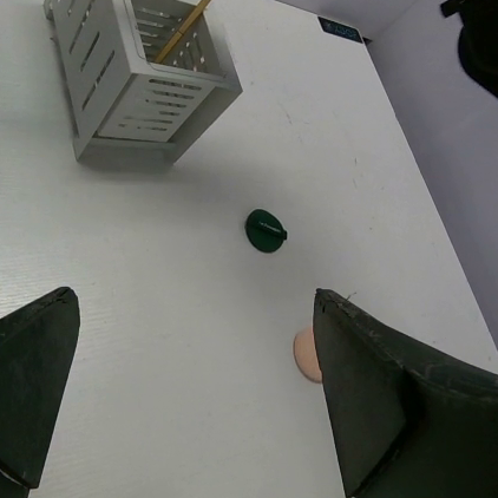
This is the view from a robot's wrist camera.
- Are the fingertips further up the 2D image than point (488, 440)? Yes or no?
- Yes.
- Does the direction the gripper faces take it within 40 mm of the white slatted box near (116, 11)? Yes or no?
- No.
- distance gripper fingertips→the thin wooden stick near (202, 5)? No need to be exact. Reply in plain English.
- 338 mm in a straight line.
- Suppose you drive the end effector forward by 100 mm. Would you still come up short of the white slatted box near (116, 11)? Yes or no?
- Yes.
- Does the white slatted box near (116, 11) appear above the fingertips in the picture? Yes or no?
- Yes.
